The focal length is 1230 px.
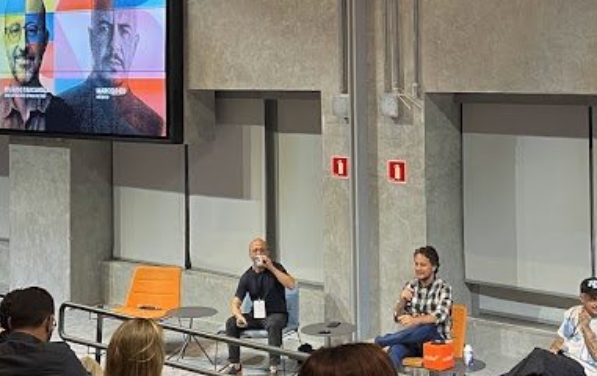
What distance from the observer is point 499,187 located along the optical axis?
10.5 m

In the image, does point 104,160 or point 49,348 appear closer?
point 49,348

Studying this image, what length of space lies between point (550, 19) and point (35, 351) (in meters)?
4.99

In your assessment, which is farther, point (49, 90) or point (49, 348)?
point (49, 90)

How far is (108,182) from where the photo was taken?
13.7 m

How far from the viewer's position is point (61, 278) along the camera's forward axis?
13.3 m

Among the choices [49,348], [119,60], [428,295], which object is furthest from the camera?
[119,60]

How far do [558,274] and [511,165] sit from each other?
100 centimetres

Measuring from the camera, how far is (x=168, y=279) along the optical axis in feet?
38.3

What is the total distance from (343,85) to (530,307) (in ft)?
7.99

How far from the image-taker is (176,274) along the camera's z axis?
1161 centimetres

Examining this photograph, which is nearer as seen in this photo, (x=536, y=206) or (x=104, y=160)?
(x=536, y=206)

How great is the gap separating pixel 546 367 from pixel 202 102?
4849 mm

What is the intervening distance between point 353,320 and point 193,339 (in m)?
2.03

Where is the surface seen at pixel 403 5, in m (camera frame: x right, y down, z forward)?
(0.87, -1.51, 10.21)

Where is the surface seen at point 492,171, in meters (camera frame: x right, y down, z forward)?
(1.65, -0.14, 10.52)

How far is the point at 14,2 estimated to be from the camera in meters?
12.7

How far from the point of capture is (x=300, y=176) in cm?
1192

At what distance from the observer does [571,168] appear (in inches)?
393

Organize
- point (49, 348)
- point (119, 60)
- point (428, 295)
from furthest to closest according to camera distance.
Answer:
point (119, 60)
point (428, 295)
point (49, 348)

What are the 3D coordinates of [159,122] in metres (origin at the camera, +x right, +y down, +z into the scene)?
(-1.31, -0.61, 11.47)

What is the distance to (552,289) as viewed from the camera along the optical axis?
33.3 feet

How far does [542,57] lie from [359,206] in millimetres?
2141
